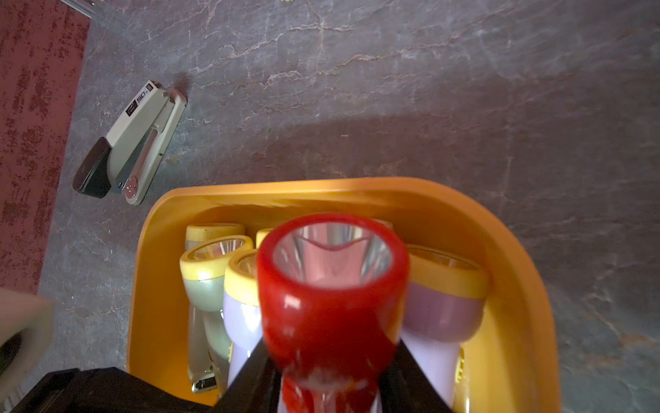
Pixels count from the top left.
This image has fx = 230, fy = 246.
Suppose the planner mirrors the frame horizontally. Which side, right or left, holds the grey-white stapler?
right
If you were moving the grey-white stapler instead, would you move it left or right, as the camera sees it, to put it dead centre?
right
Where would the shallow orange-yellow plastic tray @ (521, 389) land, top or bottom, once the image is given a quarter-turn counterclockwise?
top
